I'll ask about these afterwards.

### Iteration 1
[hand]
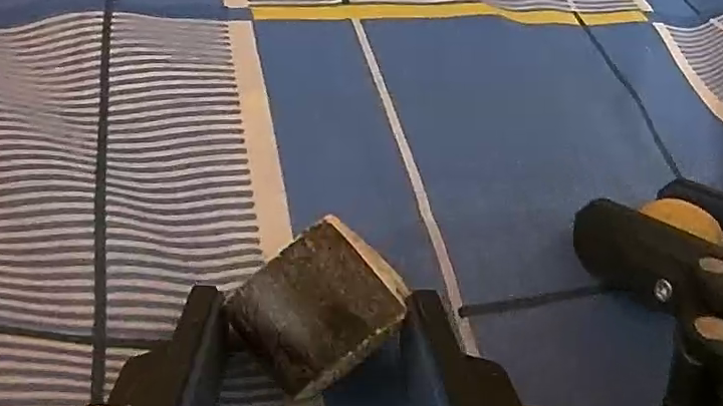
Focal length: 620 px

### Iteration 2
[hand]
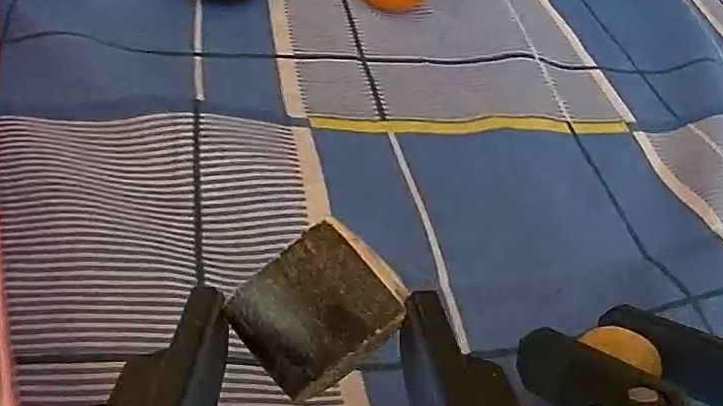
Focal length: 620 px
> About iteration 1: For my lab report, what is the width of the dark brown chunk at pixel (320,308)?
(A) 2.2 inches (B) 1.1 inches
B
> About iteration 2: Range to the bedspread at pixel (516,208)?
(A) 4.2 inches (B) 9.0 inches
B
